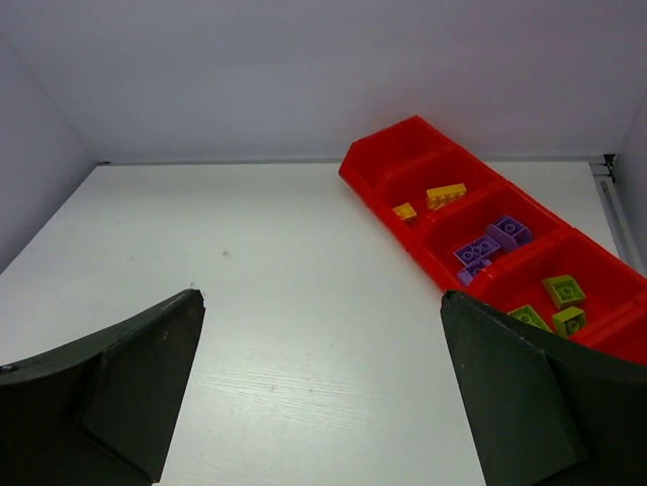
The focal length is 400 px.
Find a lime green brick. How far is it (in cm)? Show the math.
Location: (569, 321)
Opposite edges: (555, 328), (584, 313)
Size in the image = sqrt((584 - 555)^2 + (328 - 313)^2) = 33 px
True size ≈ 3.9 cm
Depth = focal length * true size / size in the image = 400 * 3.9 / 33 = 47.3 cm
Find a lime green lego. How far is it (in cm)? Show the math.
Location: (564, 293)
Opposite edges: (556, 276), (572, 304)
Size in the image = sqrt((572 - 556)^2 + (304 - 276)^2) = 32 px
True size ≈ 4.1 cm
Depth = focal length * true size / size in the image = 400 * 4.1 / 32 = 51.2 cm
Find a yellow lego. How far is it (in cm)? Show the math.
Location: (439, 192)
Opposite edges: (427, 201), (465, 192)
Size in the image = sqrt((465 - 427)^2 + (201 - 192)^2) = 39 px
True size ≈ 6.5 cm
Depth = focal length * true size / size in the image = 400 * 6.5 / 39 = 66.7 cm
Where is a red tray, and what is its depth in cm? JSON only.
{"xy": [380, 156], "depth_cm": 76.8}
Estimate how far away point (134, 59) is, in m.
0.801
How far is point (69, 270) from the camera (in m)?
0.759
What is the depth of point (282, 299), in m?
0.621
